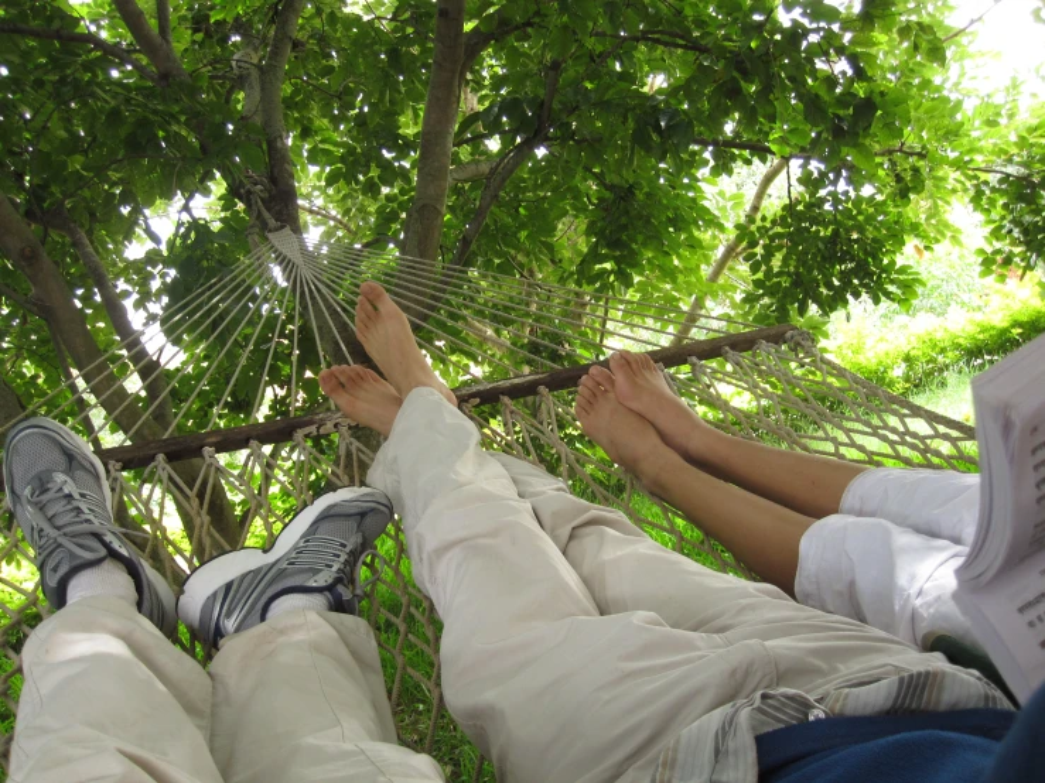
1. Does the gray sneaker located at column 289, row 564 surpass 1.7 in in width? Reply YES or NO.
YES
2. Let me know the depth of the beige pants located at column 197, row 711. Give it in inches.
It's about 44.6 in away.
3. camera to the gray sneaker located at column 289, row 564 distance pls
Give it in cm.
136.2 cm from the camera.
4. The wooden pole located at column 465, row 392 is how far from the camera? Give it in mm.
Somewhere near 1993 mm.
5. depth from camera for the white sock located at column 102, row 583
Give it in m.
1.282 m.
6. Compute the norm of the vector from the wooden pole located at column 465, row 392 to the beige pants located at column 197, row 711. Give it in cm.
Around 94.0 cm, point to point.
